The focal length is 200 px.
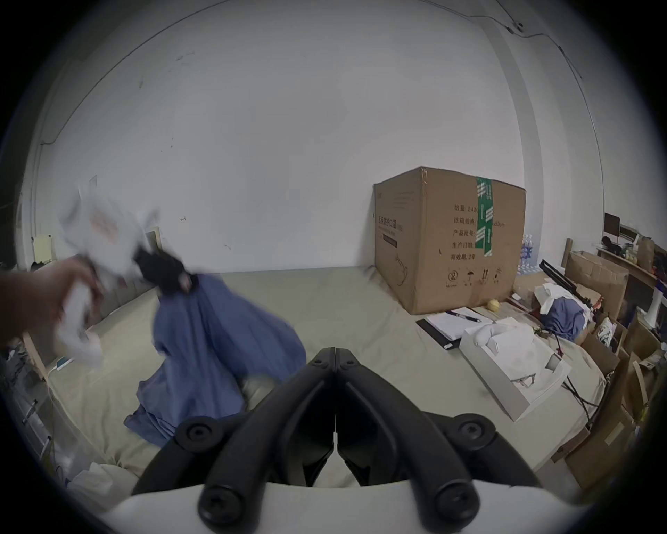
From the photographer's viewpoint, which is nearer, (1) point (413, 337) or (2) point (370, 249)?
(1) point (413, 337)

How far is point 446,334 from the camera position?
0.496 meters

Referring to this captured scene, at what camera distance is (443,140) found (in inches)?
39.81

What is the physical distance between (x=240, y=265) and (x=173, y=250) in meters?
0.572

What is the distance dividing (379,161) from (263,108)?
79.1cm

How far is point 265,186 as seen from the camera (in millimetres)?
1057

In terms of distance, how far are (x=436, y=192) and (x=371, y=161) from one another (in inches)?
26.10

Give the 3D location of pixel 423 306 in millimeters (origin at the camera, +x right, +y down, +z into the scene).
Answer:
(317, 137, 643)

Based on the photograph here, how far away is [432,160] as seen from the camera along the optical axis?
1054mm

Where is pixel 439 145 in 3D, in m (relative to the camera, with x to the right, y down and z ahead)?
(0.706, -0.809, 1.023)

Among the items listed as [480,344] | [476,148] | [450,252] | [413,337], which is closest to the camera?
[480,344]

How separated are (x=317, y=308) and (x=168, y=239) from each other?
1243 millimetres

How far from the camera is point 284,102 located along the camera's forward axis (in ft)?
2.946

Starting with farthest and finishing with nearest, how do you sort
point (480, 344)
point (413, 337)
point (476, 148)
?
point (476, 148)
point (413, 337)
point (480, 344)

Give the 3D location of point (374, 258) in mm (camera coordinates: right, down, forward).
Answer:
(260, -59, 1225)

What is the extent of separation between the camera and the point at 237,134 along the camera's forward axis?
938mm

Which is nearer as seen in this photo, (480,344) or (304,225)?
(480,344)

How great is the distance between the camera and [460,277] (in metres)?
0.613

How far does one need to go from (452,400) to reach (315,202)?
1.095 metres

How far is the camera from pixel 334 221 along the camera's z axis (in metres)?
1.147

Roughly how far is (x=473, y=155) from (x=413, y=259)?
1156 mm

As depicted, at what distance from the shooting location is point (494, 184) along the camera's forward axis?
1.683 feet

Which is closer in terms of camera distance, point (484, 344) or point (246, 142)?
point (484, 344)
